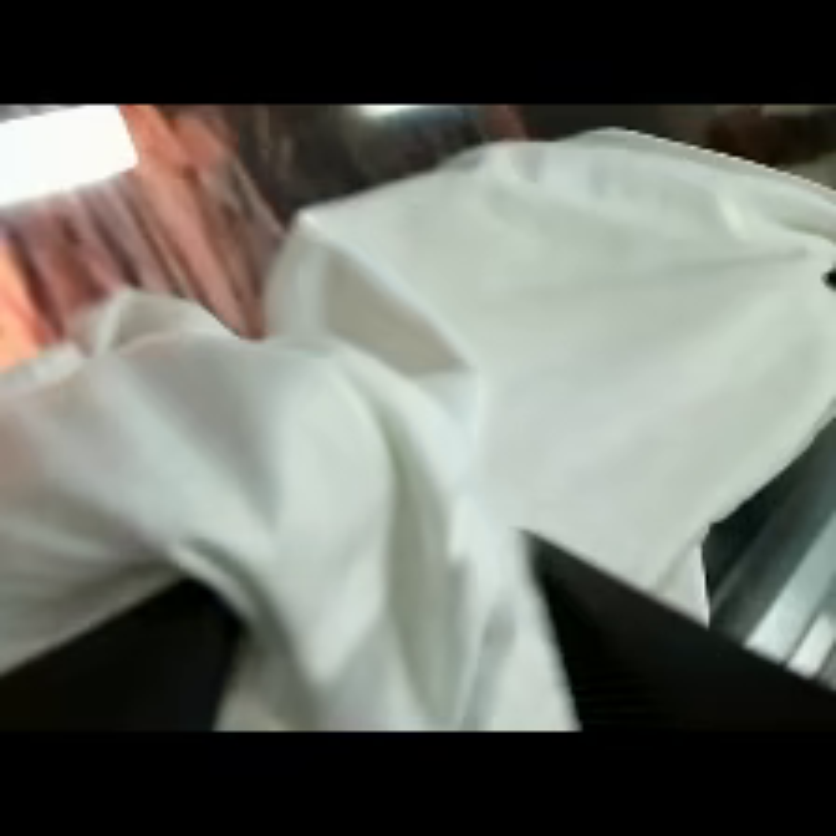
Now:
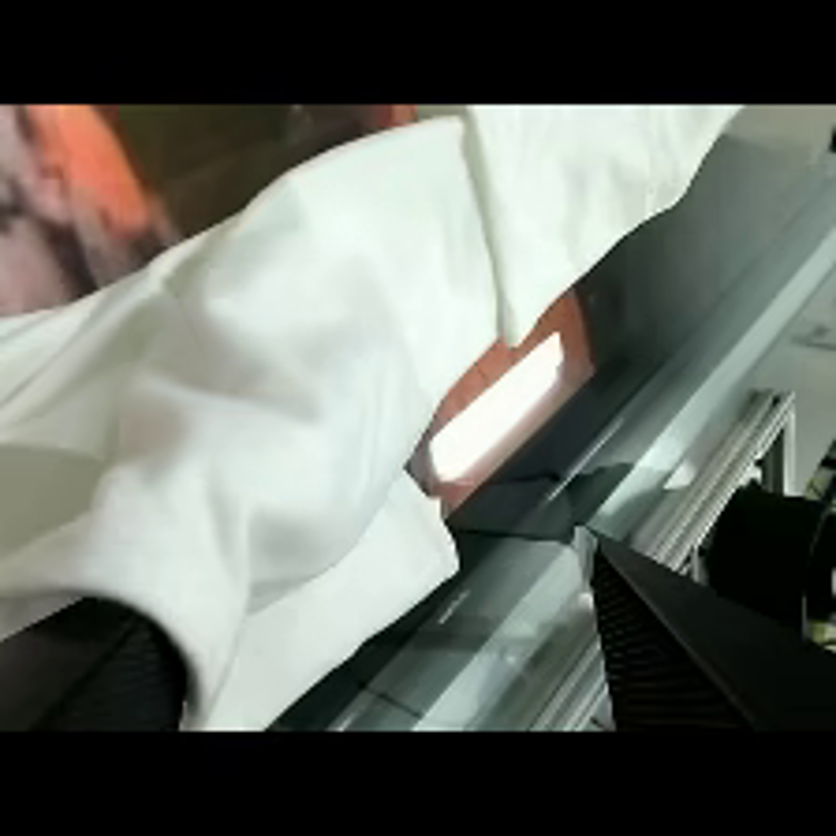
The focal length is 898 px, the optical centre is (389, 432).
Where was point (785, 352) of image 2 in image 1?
out of view
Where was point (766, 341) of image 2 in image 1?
out of view
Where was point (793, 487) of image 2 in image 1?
out of view
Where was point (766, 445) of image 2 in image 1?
out of view
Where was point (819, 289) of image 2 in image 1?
out of view
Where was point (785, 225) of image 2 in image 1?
out of view
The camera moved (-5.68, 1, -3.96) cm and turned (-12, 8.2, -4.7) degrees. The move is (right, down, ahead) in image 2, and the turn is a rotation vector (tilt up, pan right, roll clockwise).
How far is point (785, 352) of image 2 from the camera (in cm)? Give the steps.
In image 1: out of view, so can't triangulate
Estimated depth ≈ 82.3 cm
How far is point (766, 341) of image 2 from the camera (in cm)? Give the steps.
In image 1: out of view, so can't triangulate
Estimated depth ≈ 77.6 cm
